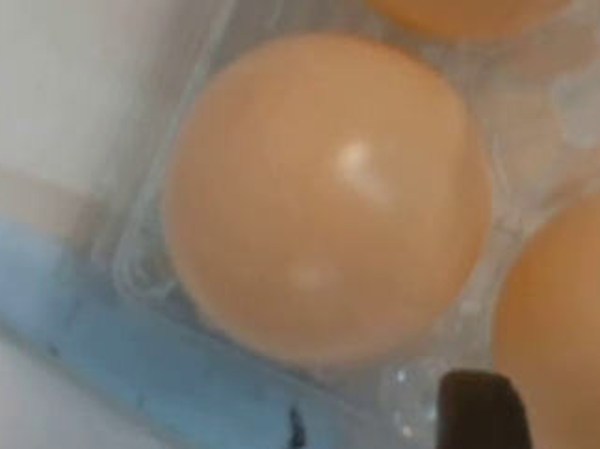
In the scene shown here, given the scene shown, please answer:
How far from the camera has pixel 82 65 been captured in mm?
209

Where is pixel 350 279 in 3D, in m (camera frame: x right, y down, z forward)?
(0.006, 0.007, 0.145)

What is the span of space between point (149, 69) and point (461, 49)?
0.057m

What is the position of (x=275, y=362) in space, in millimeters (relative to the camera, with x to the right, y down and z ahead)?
(-4, 25, 203)

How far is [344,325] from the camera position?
0.148 meters

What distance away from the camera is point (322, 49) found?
0.497 feet

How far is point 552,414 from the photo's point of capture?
14.6 centimetres

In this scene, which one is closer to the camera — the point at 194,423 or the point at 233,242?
the point at 233,242

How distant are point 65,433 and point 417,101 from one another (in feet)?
0.346

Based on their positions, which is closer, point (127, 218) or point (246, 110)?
point (246, 110)

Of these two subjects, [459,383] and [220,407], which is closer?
[459,383]

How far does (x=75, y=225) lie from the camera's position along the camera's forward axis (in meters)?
0.210

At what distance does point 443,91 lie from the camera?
155 millimetres

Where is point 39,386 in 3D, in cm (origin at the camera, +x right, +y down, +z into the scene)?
(-4.9, 3.1, 21.6)

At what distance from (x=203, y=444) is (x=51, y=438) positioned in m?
0.031

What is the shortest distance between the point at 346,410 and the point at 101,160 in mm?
64

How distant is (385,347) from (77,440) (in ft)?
0.278

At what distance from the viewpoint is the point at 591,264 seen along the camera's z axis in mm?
145

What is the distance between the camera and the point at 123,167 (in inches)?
8.23

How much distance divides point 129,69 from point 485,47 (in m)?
0.065

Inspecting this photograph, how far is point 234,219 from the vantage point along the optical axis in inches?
5.66
